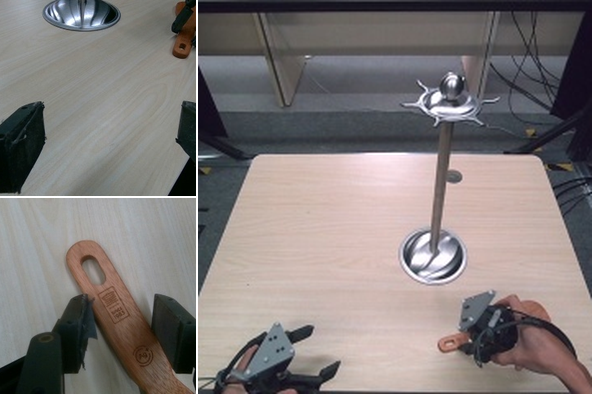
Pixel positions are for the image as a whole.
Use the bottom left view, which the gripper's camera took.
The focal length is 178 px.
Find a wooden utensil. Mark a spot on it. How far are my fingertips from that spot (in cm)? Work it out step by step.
Where the fingertips would meet: pixel (118, 306), depth ≈ 11.2 cm
Wooden utensil: pixel (116, 310), depth ≈ 10.6 cm
Ahead = object depth - fingertip depth = 10.6 - 11.2 = -0.6 cm
Right of the fingertips ≈ -0.2 cm
Down from the fingertips ≈ 0.2 cm
Distance = sqrt(ahead^2 + right^2 + down^2) = sqrt((-0.6)^2 + (-0.2)^2 + 0.2^2) = 0.7 cm
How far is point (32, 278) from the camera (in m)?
0.112
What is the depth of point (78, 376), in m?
0.107
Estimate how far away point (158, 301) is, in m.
0.087
